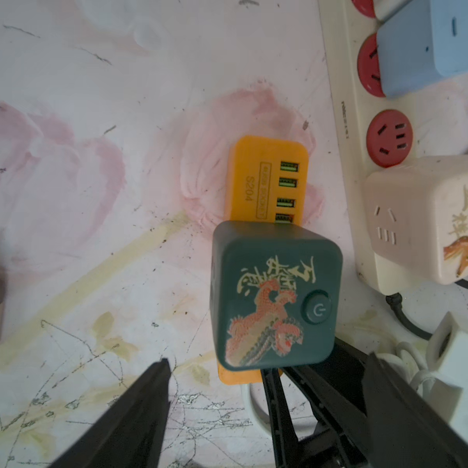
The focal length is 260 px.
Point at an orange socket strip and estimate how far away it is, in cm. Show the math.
Location: (267, 164)
Endpoints: (227, 177), (306, 183)
Size in pixels = √((306 - 227)² + (183 - 177)²) = 79 px
Actual size ≈ 5.1 cm
Distance = focal length · actual size / size in pixels = 260 · 5.1 / 79 = 16.8 cm
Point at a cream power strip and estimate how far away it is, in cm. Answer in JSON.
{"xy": [348, 26], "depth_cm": 16.5}
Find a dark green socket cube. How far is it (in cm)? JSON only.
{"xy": [275, 264], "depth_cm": 11.1}
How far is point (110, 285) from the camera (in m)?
0.183
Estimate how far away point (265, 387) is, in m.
0.170
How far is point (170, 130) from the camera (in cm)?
17.6
